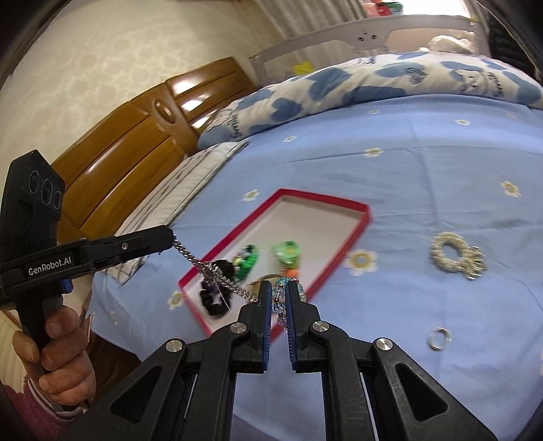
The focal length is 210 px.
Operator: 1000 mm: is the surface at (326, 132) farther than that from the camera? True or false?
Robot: false
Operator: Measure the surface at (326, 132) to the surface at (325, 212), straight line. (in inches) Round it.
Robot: Roughly 15 in in a straight line.
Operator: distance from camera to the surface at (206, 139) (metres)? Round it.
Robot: 0.97 m, roughly.
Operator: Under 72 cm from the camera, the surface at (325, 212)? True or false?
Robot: true
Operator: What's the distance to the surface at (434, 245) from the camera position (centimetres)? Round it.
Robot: It's about 21 cm away.
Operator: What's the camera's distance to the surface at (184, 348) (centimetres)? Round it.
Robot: It's about 6 cm away.
